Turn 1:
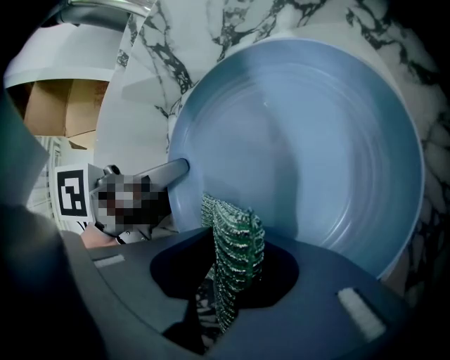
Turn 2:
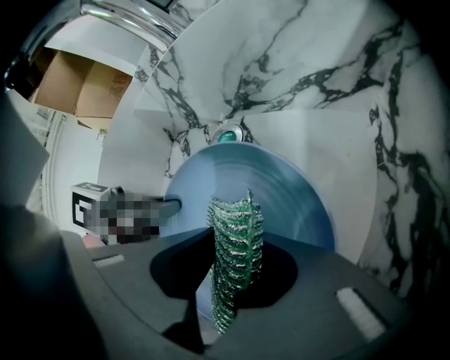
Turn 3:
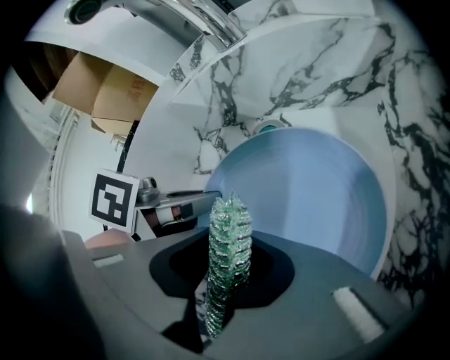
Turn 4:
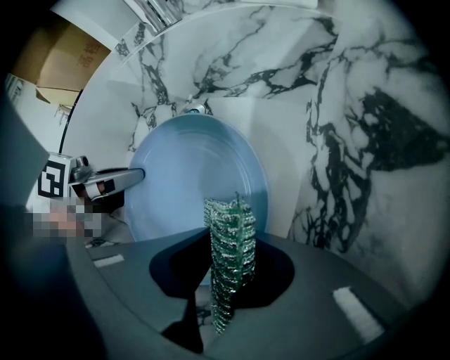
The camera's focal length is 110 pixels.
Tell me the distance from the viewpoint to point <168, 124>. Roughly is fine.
Around 0.15 m.
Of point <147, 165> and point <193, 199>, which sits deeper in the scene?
Point <147, 165>.
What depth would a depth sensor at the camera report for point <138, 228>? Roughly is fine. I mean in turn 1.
Around 0.11 m.
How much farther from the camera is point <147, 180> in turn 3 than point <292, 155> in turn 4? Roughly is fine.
0.02 m.
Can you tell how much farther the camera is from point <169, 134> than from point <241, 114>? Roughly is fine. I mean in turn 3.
Around 0.03 m.
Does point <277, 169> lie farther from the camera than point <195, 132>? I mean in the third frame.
No.
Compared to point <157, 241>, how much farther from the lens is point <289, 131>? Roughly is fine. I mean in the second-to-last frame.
Around 0.05 m.
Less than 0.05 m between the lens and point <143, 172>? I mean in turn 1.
No.
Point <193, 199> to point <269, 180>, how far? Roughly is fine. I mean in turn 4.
Around 0.11 m.
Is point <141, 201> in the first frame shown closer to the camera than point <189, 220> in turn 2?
Yes.
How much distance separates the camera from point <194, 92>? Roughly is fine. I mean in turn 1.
Around 0.11 m.
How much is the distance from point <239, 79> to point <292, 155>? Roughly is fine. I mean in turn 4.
Around 0.13 m.
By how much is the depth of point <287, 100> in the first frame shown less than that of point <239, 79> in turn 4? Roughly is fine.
0.05 m.
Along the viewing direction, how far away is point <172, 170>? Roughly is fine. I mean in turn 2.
Around 0.25 m.
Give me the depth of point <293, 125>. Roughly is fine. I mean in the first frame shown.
Around 0.07 m.
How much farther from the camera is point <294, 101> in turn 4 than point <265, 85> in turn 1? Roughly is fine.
0.05 m.
